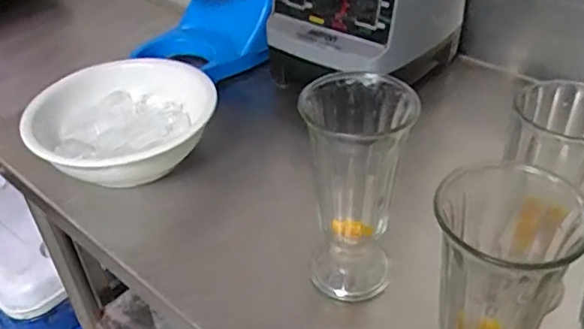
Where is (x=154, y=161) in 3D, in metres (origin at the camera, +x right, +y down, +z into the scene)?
(-0.143, -0.004, 0.608)

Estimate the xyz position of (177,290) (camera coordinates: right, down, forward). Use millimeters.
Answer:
(-106, 117, 542)

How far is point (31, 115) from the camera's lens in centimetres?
67.7

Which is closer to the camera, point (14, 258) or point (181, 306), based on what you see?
point (181, 306)

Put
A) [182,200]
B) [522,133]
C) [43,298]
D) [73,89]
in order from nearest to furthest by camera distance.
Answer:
1. [522,133]
2. [182,200]
3. [73,89]
4. [43,298]

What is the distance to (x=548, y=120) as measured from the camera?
1.487 feet

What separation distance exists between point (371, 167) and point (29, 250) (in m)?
0.88

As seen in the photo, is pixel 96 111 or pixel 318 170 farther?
pixel 96 111

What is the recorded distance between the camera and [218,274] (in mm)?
548

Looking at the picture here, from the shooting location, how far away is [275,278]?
20.83 inches

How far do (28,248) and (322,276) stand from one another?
0.78 m

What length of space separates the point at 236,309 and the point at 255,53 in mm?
440

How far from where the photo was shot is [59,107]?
678mm

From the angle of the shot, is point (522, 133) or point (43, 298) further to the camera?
point (43, 298)

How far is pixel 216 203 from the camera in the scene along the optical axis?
63.6 cm

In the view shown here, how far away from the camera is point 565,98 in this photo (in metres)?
0.45

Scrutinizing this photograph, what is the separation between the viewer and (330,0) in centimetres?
73.1

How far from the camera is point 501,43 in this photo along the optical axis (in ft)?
3.32

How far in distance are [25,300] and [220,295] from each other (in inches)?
26.79

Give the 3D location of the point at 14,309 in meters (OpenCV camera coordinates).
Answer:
(-0.500, 0.262, 1.052)

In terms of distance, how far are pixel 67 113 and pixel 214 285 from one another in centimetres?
28.5

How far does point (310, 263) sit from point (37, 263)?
743 millimetres

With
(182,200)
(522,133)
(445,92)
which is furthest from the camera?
(445,92)
